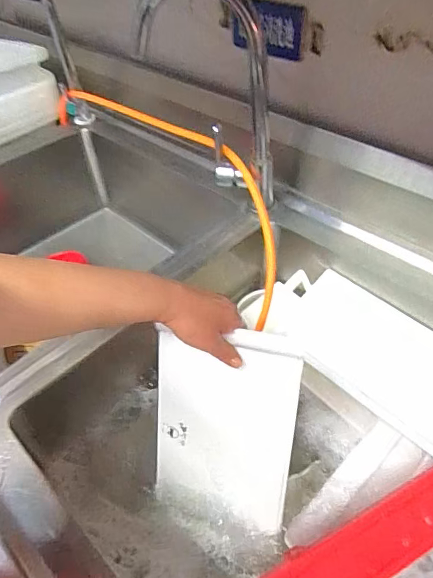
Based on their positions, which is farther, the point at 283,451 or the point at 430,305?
the point at 430,305

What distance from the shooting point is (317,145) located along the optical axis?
27.59 inches

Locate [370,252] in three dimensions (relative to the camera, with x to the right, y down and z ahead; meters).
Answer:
(0.234, -0.055, 0.657)

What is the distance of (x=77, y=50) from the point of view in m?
1.027

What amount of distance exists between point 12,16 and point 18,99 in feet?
1.744

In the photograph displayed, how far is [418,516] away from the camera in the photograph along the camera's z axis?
21.33 inches

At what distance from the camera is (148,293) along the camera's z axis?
427 mm

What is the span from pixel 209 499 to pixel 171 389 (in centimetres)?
16.2

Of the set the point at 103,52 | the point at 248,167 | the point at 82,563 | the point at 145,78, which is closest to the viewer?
the point at 82,563

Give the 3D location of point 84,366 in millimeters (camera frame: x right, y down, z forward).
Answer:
(-219, 129, 715)

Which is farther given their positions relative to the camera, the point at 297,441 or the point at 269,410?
the point at 297,441

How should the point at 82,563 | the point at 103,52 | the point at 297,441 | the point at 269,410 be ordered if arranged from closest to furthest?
the point at 82,563 < the point at 269,410 < the point at 297,441 < the point at 103,52

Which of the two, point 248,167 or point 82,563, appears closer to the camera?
point 82,563

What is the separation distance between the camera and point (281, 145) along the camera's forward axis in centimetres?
75.2

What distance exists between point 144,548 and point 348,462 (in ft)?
0.989

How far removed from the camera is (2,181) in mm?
1144

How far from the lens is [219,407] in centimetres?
54.1

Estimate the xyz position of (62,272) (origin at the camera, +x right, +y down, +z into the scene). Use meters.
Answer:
(-0.144, -0.016, 0.403)

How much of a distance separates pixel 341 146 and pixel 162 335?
1.350 ft

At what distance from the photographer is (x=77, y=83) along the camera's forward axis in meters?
1.036

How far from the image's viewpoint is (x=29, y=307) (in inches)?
15.02

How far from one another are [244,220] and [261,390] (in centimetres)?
34.0

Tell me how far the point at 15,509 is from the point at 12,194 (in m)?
0.953
